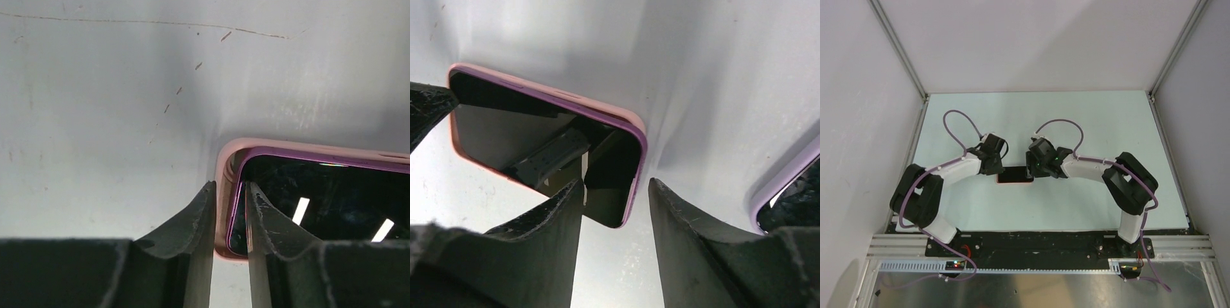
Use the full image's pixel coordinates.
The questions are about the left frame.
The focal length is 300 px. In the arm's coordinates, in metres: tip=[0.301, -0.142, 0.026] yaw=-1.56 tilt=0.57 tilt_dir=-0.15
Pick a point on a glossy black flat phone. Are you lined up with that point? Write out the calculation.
Glossy black flat phone: pixel (331, 198)
Where the gripper would land: (227, 177)
Offset right in the image ≈ 0.057 m
Offset up in the image ≈ -0.014 m
Image right, in the arm's axes = (cos(yaw), sin(yaw)) = (cos(-1.56), sin(-1.56)) = (0.011, -1.000)
Image up, in the arm's axes = (-sin(yaw), cos(yaw)) = (1.000, 0.011)
Move = offset right × image right + offset up × image up = 0.057 × (0.011, -1.000) + (-0.014) × (1.000, 0.011) = (-0.013, -0.057) m
New position = tip + move = (0.301, -0.142) + (-0.013, -0.057) = (0.288, -0.199) m
Length of the move = √((-0.013)² + (-0.057)²) = 0.058 m
Lined up (within 0.02 m)? 0.058 ≥ 0.02, so no
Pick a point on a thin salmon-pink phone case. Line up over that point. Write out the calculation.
Thin salmon-pink phone case: pixel (292, 147)
Where the gripper would land: (227, 177)
Offset right in the image ≈ 0.036 m
Offset up in the image ≈ 0.015 m
Image right, in the arm's axes = (cos(yaw), sin(yaw)) = (cos(-1.56), sin(-1.56)) = (0.011, -1.000)
Image up, in the arm's axes = (-sin(yaw), cos(yaw)) = (1.000, 0.011)
Move = offset right × image right + offset up × image up = 0.036 × (0.011, -1.000) + 0.015 × (1.000, 0.011) = (0.015, -0.036) m
New position = tip + move = (0.301, -0.142) + (0.015, -0.036) = (0.316, -0.178) m
Length of the move = √(0.015² + (-0.036)²) = 0.039 m
Lined up to begin with (within 0.02 m)? 0.039 ≥ 0.02, so no
